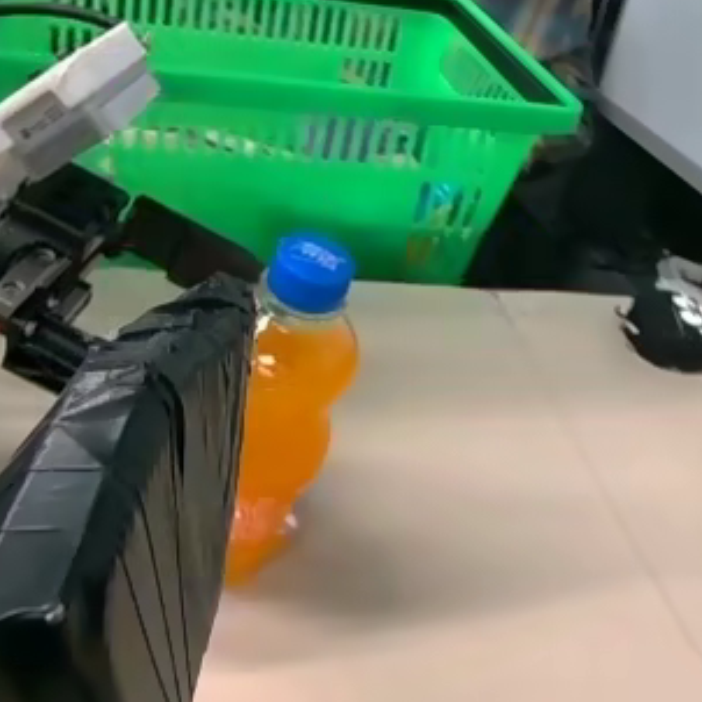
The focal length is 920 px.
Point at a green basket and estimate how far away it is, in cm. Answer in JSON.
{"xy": [305, 119], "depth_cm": 58.5}
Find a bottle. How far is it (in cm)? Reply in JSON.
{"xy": [305, 356], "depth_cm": 35.2}
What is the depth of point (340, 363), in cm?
36.6
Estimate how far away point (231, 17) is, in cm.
78.3
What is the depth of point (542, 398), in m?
0.528
